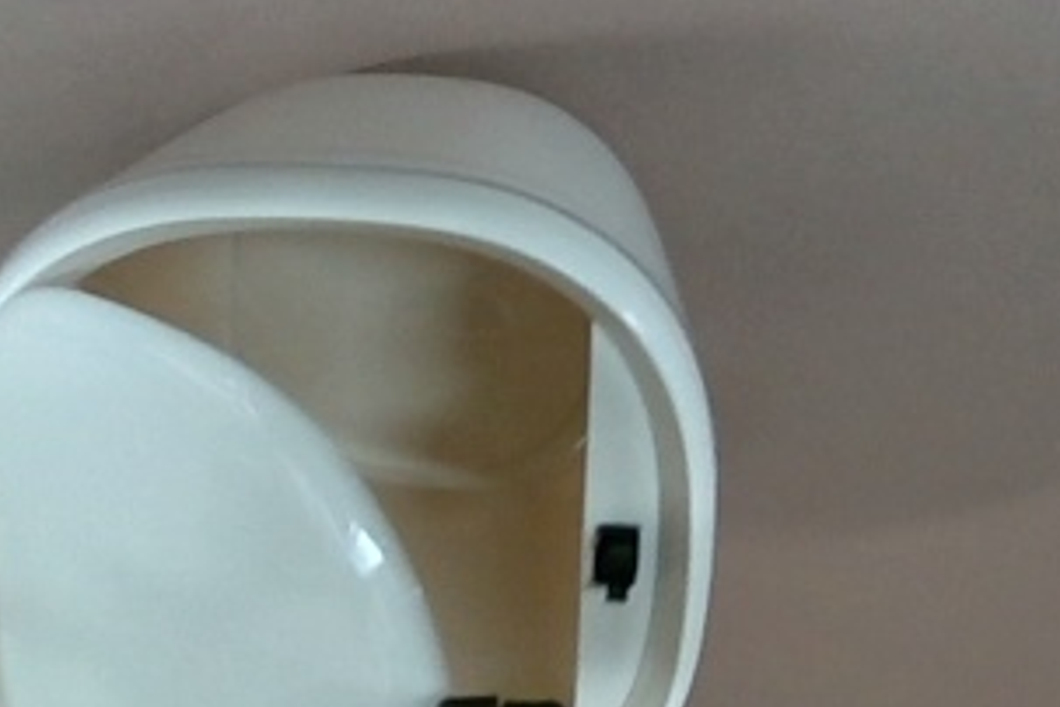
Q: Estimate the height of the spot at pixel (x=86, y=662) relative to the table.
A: It's 137 millimeters up.
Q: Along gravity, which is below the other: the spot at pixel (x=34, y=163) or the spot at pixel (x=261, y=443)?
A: The spot at pixel (x=34, y=163) is lower.
